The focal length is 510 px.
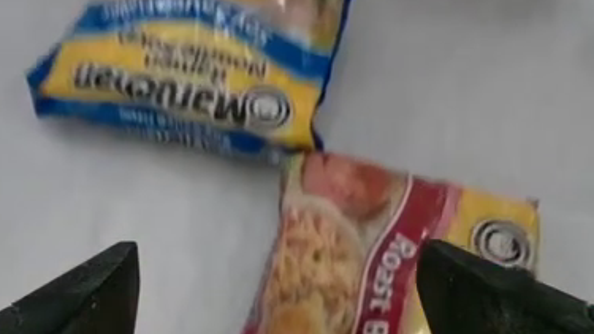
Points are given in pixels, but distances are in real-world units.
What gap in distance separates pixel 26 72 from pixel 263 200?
0.134 m

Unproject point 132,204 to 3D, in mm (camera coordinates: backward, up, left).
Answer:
(-218, -17, 72)

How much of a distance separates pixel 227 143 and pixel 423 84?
0.115 metres

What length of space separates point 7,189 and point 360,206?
0.495 ft

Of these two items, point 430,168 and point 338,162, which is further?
point 430,168

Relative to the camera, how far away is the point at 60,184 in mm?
216

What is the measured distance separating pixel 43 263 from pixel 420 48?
21.9 centimetres

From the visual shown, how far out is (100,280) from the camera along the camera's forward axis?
0.264 feet

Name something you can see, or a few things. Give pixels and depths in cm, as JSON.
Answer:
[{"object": "blue-and-yellow packet", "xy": [197, 49], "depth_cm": 22.5}, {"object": "red roast-beef packet", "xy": [385, 309], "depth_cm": 18.2}]

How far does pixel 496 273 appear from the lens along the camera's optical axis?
0.301 ft

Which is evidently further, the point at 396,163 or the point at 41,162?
the point at 396,163

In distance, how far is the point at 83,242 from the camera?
0.675 ft

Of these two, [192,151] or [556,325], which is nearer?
[556,325]

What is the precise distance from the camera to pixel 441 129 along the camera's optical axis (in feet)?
0.874

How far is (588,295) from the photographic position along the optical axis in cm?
23.7

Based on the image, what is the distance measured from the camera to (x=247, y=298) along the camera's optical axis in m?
0.208

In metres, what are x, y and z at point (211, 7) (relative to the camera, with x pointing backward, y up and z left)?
(-0.237, 0.074, 0.040)

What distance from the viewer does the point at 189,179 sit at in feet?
0.750
